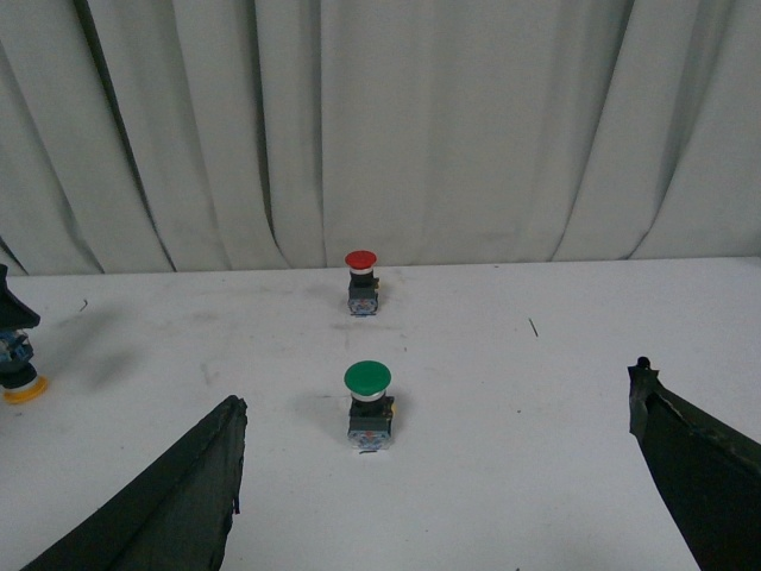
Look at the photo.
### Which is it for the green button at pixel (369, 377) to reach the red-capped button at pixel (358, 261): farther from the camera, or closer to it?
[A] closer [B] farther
B

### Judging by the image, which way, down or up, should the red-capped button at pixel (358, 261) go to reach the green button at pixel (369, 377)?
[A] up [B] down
B

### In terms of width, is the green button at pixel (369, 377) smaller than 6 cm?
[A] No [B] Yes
B

